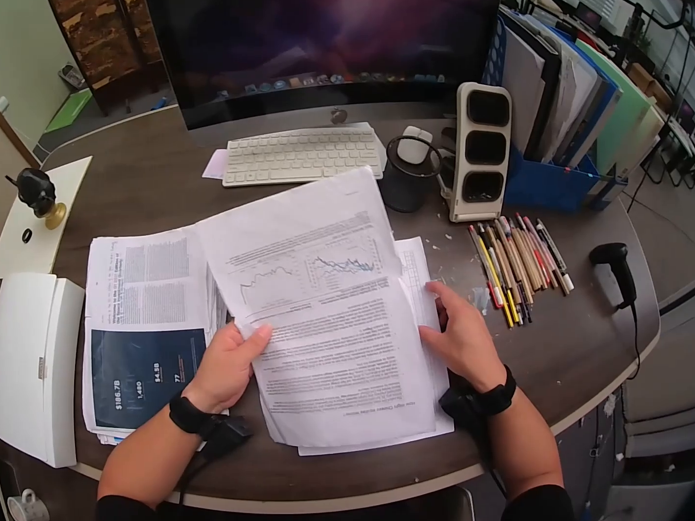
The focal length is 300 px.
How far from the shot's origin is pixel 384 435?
0.887 ft

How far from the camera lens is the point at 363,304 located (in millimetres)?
322

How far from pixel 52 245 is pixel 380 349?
25.94 inches

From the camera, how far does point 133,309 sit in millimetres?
343

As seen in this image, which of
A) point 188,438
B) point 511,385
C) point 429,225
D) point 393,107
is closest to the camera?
point 188,438

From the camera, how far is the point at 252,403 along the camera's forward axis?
337 mm

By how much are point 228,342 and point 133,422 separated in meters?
0.204

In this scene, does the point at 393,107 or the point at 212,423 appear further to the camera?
the point at 393,107

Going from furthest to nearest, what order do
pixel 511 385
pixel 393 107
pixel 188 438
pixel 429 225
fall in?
pixel 393 107, pixel 429 225, pixel 511 385, pixel 188 438

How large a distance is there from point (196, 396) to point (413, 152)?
52.7 cm

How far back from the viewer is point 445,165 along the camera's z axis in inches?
20.31

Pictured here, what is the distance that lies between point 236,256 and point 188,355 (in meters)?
0.154

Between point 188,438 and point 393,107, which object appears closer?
point 188,438

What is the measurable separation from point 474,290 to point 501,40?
0.426m

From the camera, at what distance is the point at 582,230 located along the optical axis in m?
0.531

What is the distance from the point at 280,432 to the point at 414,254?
1.022ft

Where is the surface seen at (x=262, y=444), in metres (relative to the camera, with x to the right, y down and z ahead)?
(-0.099, 0.239, 0.320)

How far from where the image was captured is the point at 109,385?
0.943ft

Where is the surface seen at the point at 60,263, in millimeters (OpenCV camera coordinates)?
(-552, 16, 380)

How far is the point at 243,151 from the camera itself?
505mm

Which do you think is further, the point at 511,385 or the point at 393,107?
the point at 393,107

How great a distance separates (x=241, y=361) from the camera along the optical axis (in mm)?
306

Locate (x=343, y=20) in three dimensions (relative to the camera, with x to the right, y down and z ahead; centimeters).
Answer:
(0.8, -33.1, 31.8)
